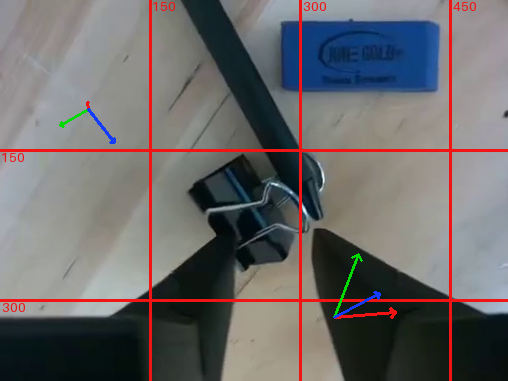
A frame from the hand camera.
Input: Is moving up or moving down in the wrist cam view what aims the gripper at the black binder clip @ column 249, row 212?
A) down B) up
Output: B
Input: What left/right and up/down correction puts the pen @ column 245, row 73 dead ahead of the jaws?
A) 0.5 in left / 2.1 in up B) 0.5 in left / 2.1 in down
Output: A
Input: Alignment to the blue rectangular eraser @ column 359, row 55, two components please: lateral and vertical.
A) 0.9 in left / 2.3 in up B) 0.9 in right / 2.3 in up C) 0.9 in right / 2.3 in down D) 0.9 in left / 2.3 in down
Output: B
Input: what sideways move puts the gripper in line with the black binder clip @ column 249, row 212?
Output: 0.4 in left
